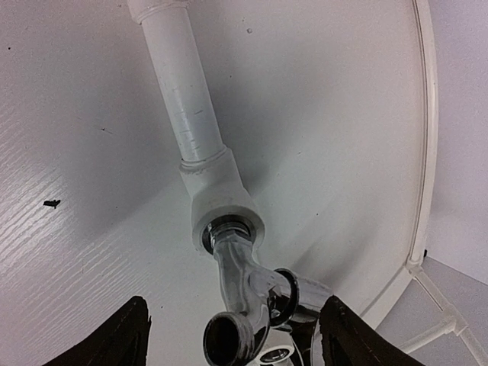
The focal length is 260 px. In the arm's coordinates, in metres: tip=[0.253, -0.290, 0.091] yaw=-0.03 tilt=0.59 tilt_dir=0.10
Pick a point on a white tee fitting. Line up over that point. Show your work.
White tee fitting: at (210, 175)
Where the gripper would land: (238, 309)
Gap right in the image ≈ 0.026 m, after correcting for the viewing angle (in raw pixels, the point is left of the landing spot)
Gap up in the image ≈ 0.030 m
Image right, in the arm's axes = (cos(yaw), sin(yaw)) = (cos(-0.03), sin(-0.03)) = (1.000, -0.030)
Image up, in the arm's axes = (-sin(yaw), cos(yaw)) = (0.030, 1.000)
Move = gap right × image right + gap up × image up = 0.026 × (1.000, -0.030) + 0.030 × (0.030, 1.000) = (0.027, 0.029) m
New position = tip + move = (0.253, -0.290) + (0.027, 0.029) = (0.280, -0.261) m
Distance to move = √(0.027² + 0.029²) = 0.040 m
Lined up to begin with (within 0.02 m)? 0.040 ≥ 0.02, so no
